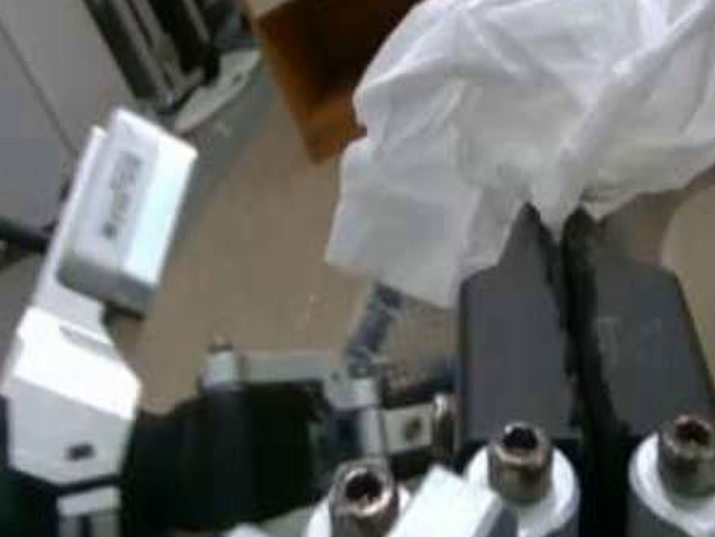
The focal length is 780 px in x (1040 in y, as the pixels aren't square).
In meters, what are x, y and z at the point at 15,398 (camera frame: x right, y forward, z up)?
(-0.079, 0.198, -0.023)

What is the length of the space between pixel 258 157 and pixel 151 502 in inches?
70.36

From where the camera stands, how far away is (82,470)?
0.632 ft

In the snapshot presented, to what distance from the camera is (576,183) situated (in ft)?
0.426

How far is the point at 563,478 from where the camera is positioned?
9.1 cm

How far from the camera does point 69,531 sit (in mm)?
189

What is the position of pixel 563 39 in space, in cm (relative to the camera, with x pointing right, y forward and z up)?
(3.7, 13.5, 3.1)

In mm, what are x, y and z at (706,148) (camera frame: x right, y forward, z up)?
(60, 127, 16)

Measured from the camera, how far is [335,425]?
22.0 cm

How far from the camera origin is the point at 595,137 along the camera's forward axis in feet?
0.419

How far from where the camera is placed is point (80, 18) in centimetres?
248.8

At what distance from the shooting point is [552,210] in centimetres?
13.2

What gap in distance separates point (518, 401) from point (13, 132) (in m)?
2.477

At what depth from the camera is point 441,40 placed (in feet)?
0.494

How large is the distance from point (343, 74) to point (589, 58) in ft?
5.766
